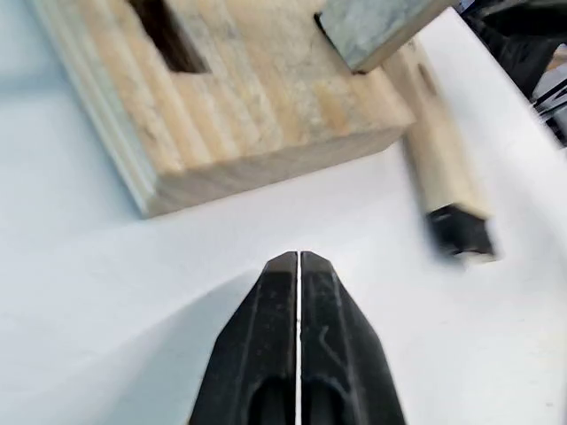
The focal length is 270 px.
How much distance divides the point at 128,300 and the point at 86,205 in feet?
0.105

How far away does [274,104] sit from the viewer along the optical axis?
10.2cm

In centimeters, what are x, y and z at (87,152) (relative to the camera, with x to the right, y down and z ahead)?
(-6.6, -2.6, 8.7)

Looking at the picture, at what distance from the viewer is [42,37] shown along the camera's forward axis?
92 mm

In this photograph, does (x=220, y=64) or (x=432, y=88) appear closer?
(x=220, y=64)

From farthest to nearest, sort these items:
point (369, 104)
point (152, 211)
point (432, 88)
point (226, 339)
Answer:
1. point (432, 88)
2. point (369, 104)
3. point (152, 211)
4. point (226, 339)

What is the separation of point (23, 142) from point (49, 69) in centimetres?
3.0

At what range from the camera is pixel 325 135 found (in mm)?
111

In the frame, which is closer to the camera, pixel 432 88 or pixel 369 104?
pixel 369 104

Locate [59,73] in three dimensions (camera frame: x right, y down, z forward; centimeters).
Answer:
(-8.0, -5.5, 9.1)

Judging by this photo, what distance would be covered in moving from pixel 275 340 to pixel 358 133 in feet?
0.334

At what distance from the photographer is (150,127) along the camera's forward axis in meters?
0.075

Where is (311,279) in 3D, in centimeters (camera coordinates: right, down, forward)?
(0.5, 1.3, 7.2)

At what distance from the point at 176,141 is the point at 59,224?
4.2 centimetres

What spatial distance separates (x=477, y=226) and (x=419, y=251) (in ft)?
0.126

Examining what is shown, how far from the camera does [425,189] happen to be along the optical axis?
17.0 cm

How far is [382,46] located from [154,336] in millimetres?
151

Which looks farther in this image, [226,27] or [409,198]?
[409,198]

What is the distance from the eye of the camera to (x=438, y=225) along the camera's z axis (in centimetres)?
16.0

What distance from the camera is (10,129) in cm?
7.9

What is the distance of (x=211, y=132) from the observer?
0.084 m

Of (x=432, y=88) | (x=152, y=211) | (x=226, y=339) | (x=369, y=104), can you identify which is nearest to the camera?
(x=226, y=339)

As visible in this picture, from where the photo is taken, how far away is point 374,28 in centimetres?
12.3
